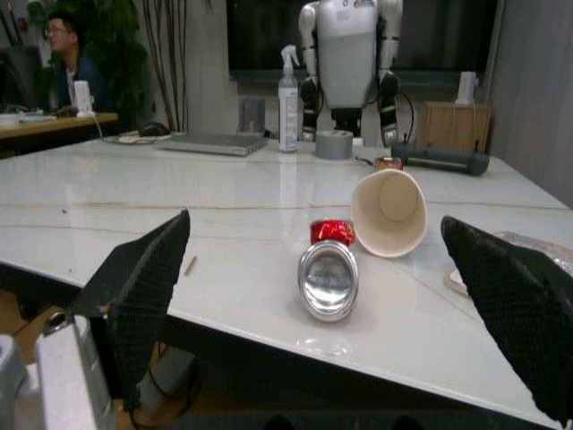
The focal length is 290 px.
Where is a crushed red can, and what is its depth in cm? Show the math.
Position in the image: (338, 230)
Endpoints: (311, 232), (354, 232)
Apparent size = 354 - 311 = 43 px
Actual size ~ 5.0 cm
Depth = focal length * actual size / apparent size = 290 * 5.0 / 43 = 33.7 cm
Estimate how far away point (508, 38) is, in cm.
185.7
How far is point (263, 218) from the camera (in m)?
0.471
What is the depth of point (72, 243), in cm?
40.2
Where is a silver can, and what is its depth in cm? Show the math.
Position in the image: (327, 264)
Endpoints: (298, 280), (357, 280)
Apparent size = 357 - 298 = 59 px
Actual size ~ 5.4 cm
Depth = focal length * actual size / apparent size = 290 * 5.4 / 59 = 26.5 cm
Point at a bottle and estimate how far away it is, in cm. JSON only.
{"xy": [287, 85], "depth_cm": 80.7}
